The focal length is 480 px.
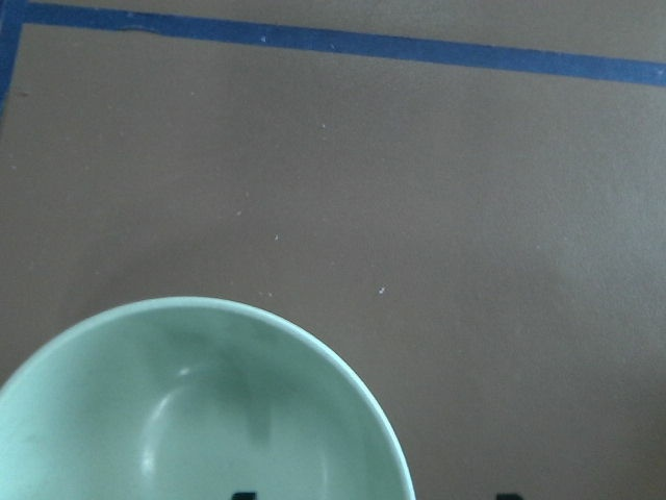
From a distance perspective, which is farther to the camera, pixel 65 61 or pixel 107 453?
pixel 65 61

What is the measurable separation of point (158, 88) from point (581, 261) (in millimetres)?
190

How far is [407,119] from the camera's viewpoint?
0.660 feet

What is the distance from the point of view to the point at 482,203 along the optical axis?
197 mm

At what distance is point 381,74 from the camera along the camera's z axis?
203 millimetres

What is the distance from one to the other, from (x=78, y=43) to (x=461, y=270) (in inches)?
7.49

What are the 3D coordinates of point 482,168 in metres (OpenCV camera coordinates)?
(0.061, -0.033, 0.198)

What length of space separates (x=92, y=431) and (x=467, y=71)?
20.2 centimetres

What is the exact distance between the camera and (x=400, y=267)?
0.641 ft

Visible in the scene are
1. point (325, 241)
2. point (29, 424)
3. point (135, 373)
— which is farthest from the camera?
point (325, 241)

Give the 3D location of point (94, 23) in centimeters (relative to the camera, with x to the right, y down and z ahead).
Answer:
(-10.5, -9.8, 20.9)

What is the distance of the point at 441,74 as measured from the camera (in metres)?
0.20

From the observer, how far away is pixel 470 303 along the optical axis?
7.60 inches

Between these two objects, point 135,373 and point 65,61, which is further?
point 65,61

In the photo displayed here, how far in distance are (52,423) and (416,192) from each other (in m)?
0.16

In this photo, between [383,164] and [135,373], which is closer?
[135,373]

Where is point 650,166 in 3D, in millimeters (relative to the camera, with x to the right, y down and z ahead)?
(130, -34, 197)

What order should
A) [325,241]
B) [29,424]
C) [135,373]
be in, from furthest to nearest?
[325,241] > [135,373] > [29,424]

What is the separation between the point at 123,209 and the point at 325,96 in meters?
0.10

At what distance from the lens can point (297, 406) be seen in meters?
0.19

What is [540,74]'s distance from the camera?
0.20 m

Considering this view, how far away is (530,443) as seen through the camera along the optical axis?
0.19 metres

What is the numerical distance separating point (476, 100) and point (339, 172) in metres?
0.07
